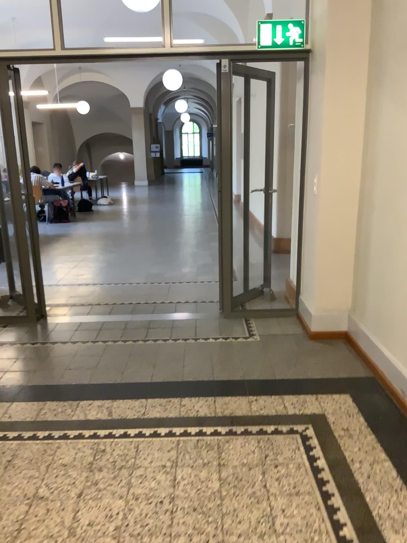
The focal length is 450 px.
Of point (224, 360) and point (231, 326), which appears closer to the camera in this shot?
point (224, 360)

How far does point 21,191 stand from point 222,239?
178 centimetres

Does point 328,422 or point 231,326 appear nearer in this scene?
point 328,422

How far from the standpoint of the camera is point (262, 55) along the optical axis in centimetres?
346

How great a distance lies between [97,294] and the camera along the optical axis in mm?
4566

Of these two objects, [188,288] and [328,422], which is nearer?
[328,422]

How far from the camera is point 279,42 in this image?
3.45 metres

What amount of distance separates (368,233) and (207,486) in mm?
1986

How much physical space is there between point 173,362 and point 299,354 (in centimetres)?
89

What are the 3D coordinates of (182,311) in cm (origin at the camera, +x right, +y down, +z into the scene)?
(-18, 42, 411)

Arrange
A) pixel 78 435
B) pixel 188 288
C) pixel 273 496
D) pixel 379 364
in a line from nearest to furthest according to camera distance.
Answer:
pixel 273 496 < pixel 78 435 < pixel 379 364 < pixel 188 288

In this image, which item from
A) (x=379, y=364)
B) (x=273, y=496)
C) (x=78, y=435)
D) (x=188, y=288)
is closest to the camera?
(x=273, y=496)

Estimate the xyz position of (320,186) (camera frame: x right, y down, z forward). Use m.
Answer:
(0.86, -0.58, 3.31)

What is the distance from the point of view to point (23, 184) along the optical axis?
390cm

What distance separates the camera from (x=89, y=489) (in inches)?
78.3

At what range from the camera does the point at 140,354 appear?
10.8 feet

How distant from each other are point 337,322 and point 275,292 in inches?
41.3

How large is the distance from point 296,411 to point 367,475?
56 centimetres

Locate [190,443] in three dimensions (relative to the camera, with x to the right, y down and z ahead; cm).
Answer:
(-6, 90, 230)

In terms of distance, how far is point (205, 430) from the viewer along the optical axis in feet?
7.86

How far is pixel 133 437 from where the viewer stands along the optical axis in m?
2.35

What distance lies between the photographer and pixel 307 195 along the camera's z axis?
11.9ft

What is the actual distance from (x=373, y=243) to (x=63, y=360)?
90.1 inches
